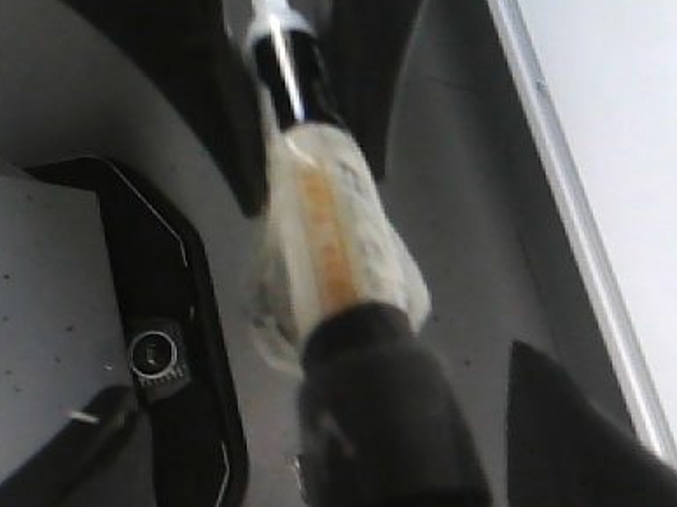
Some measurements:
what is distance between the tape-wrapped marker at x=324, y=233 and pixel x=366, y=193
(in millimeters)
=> approx 13 millimeters
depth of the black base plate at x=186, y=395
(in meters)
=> Depth: 0.935 meters.
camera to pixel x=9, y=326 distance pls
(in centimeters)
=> Around 68.2 centimeters.
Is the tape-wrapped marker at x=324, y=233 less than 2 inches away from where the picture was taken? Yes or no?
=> no
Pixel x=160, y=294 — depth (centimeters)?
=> It's about 97.4 centimeters away.
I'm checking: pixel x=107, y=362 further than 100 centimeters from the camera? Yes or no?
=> no
